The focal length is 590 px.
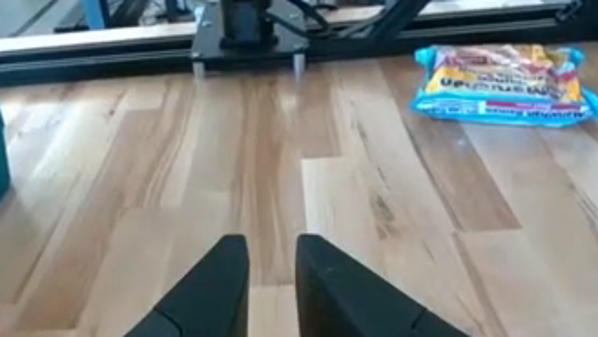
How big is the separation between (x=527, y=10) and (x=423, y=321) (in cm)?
67.2

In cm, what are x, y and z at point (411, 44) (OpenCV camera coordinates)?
(11.6, -13.1, 63.9)

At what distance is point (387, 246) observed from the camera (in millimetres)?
371

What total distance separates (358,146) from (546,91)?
152mm

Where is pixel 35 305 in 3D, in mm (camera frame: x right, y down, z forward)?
(-157, 82, 335)

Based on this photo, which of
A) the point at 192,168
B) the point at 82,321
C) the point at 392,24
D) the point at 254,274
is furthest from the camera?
the point at 392,24

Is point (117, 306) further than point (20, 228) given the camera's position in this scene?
No

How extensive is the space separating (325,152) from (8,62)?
0.44 m

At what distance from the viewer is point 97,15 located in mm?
1647

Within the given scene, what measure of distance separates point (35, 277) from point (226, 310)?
32.8 cm

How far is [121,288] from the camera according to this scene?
1.134 feet

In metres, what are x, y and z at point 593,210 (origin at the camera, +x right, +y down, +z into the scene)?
(0.183, 0.026, 0.394)

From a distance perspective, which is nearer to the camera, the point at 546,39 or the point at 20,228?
the point at 20,228

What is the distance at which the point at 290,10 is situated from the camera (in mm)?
692

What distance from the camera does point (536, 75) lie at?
512mm

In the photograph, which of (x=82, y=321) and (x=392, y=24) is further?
(x=392, y=24)

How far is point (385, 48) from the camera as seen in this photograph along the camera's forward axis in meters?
0.64

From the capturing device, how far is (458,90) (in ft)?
1.63

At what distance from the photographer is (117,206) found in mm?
420

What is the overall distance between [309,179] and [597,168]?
198 mm

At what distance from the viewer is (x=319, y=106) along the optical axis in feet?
1.80

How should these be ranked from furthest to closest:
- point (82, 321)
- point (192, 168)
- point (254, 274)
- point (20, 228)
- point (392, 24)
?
1. point (392, 24)
2. point (192, 168)
3. point (20, 228)
4. point (254, 274)
5. point (82, 321)

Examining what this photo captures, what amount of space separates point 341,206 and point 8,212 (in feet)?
0.81
